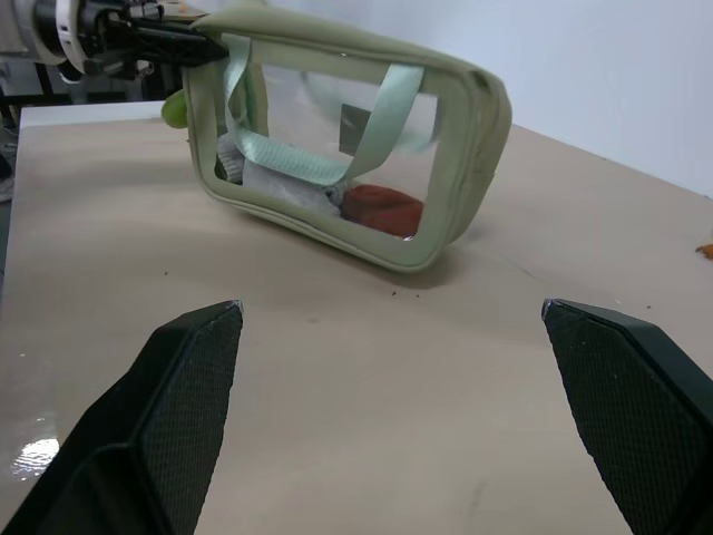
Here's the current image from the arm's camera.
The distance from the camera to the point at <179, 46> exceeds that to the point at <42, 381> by ten centimetres.
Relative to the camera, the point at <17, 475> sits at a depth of twenty-one centimetres.
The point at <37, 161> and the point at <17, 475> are forty-four centimetres apart.
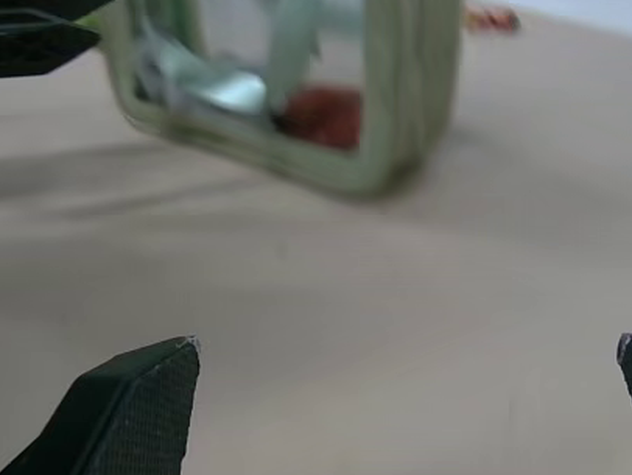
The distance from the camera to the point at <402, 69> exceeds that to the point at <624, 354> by twenty-three centimetres.
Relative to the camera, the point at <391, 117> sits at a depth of thirty-four centimetres.
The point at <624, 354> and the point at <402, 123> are twenty-six centimetres apart.
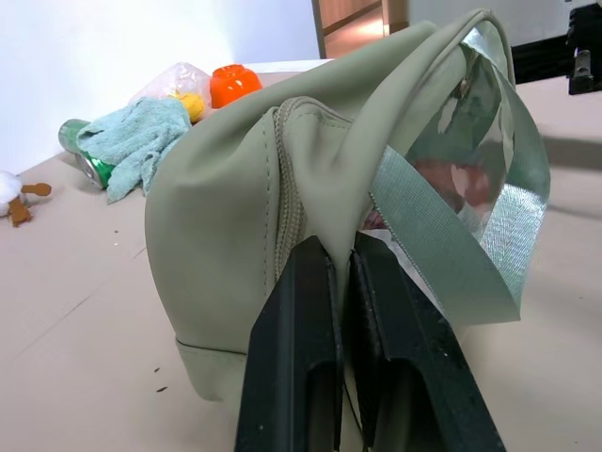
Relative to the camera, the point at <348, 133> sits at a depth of ten centimetres.
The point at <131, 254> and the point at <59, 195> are twenty-three centimetres apart.
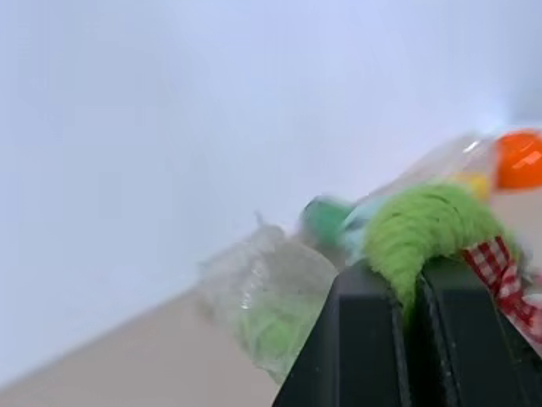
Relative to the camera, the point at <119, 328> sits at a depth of sixty-seven centimetres.
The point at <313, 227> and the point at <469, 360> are sixty-two centimetres apart.
